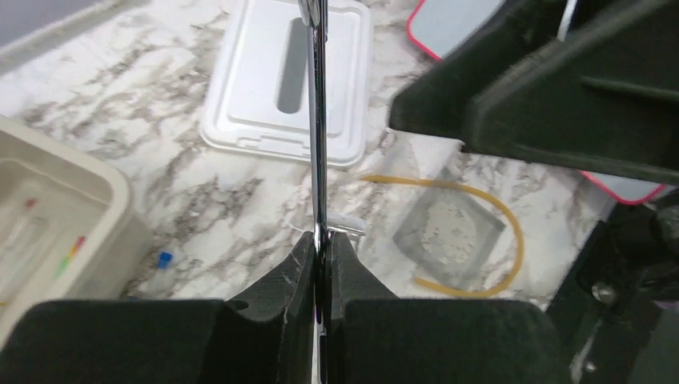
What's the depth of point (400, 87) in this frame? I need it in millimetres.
The camera is 523 millimetres from point (400, 87).
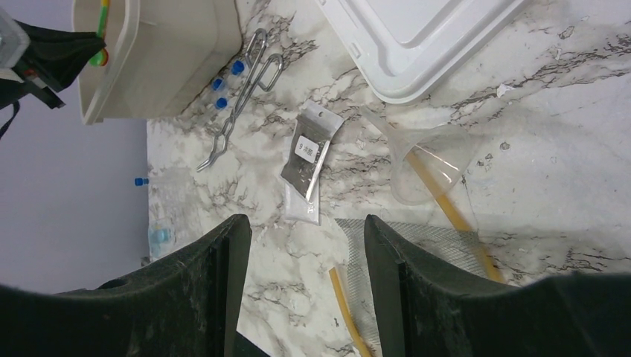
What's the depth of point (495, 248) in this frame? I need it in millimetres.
The camera is 220 millimetres from point (495, 248).
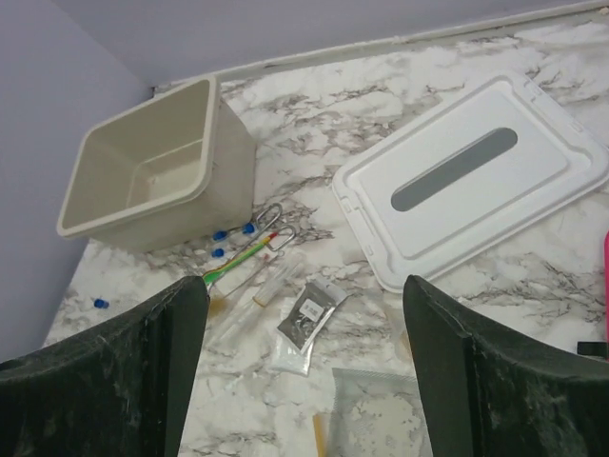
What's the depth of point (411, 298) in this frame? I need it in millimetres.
The camera is 134 millimetres from point (411, 298).
